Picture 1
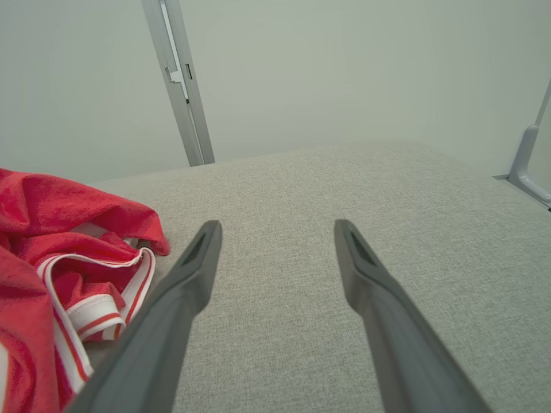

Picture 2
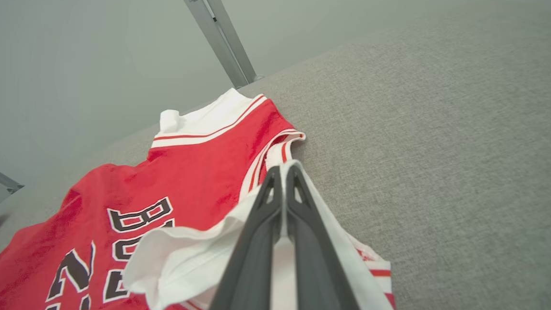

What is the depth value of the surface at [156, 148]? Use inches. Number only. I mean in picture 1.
27.3
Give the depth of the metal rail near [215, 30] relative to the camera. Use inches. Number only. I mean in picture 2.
21.8
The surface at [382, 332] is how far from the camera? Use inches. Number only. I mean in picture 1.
2.8
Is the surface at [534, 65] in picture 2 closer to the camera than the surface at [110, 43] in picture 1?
yes
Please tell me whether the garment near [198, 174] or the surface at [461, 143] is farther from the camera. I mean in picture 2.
garment near [198, 174]
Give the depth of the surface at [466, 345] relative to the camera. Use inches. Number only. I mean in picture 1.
7.8
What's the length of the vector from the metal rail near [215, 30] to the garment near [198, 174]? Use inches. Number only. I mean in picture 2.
17.6
